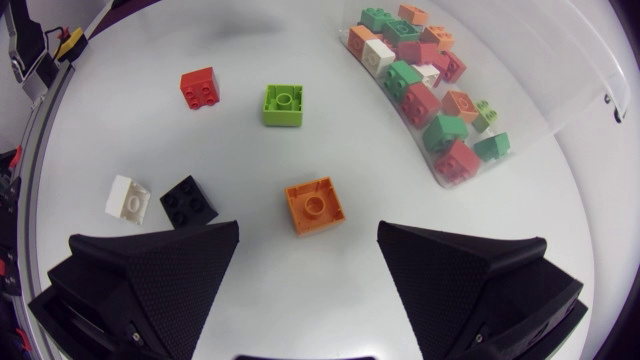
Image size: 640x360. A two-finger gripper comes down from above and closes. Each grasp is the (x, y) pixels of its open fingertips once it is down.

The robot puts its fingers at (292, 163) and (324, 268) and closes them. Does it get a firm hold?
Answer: Yes

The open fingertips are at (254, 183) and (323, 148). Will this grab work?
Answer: No

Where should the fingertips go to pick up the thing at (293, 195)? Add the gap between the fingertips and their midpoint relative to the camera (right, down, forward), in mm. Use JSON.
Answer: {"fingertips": [[275, 222], [347, 201]], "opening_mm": 54, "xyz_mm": [1, 30, 158]}

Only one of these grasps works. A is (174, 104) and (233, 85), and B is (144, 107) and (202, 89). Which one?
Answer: A

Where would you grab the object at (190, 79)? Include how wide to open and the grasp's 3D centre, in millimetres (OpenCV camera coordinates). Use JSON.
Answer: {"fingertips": [[181, 101], [224, 90]], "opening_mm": 46, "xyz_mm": [-105, -70, 195]}

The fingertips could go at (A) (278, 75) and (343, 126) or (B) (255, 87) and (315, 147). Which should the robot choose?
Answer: B

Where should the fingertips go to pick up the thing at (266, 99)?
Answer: [[254, 110], [314, 112]]

